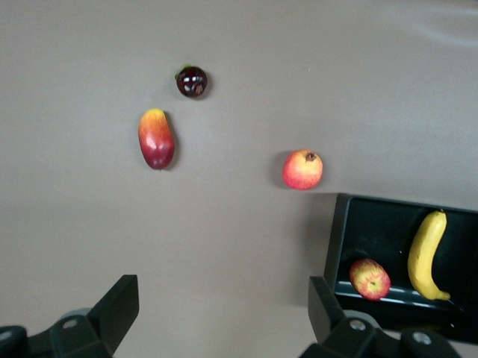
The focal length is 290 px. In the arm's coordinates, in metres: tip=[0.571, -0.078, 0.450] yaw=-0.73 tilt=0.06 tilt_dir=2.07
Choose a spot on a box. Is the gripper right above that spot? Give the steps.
Box: pixel (339, 239)
Spot straight below the gripper: (249, 196)
Error right in the image ~ 0.169 m
Error up in the image ~ -0.075 m
Image right, in the arm's axes = (cos(yaw), sin(yaw)) = (cos(-0.73), sin(-0.73)) = (0.745, -0.667)
Image up, in the arm's axes = (-sin(yaw), cos(yaw)) = (0.667, 0.745)
Move = error right * image right + error up * image up = 0.169 * (0.745, -0.667) + (-0.075) * (0.667, 0.745) = (0.076, -0.169) m
Goal = tip + move = (0.571, -0.078) + (0.076, -0.169) = (0.647, -0.247) m
Length of the move = sqrt(0.076**2 + (-0.169)**2) = 0.185 m
Lined up (within 0.02 m)? 0.185 >= 0.02, so no
